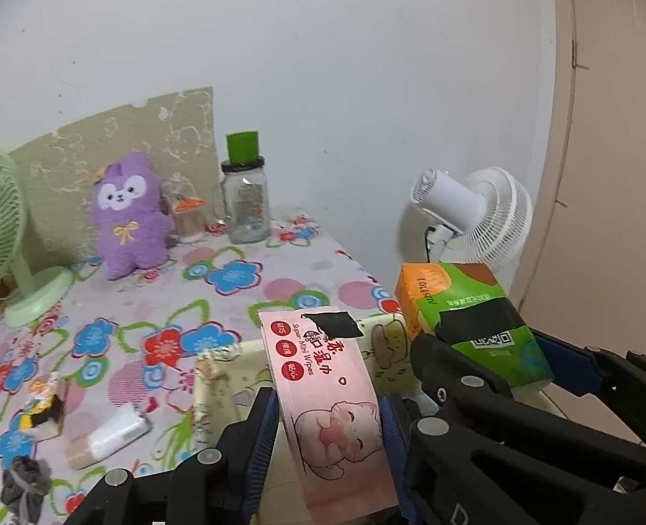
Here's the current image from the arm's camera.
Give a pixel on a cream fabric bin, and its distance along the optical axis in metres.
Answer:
(215,383), 0.173 meters
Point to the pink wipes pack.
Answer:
(324,394)
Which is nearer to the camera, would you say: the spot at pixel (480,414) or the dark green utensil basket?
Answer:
I'd need a view that shows the dark green utensil basket, and this one doesn't.
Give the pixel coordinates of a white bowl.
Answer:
I can't tell, because I don't see any white bowl.
